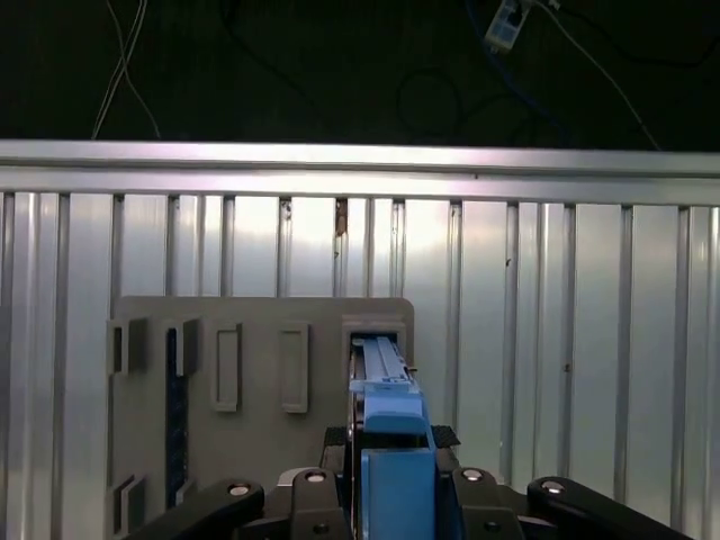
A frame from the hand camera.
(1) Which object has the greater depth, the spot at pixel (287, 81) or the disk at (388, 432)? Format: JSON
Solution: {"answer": "spot at pixel (287, 81)"}
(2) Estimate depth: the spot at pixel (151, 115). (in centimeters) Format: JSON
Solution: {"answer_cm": 116.5}
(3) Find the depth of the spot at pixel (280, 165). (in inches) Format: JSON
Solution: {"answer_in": 12.4}
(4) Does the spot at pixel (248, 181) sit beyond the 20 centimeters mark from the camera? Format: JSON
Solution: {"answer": true}
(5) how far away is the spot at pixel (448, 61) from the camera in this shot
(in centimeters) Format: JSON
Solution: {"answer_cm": 113.9}
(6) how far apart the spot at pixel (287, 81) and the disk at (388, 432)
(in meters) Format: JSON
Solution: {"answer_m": 1.177}
